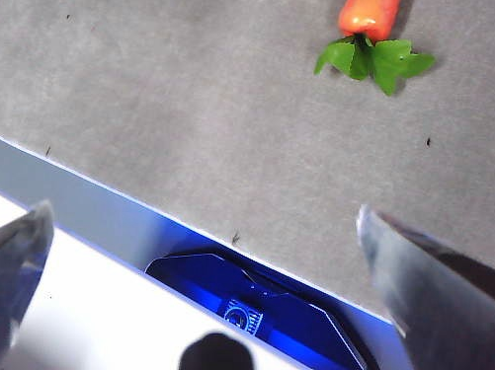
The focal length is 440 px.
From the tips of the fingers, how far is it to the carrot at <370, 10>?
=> 10.5 inches
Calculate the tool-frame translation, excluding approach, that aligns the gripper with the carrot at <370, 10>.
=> 4.8 inches right / 1.4 inches up
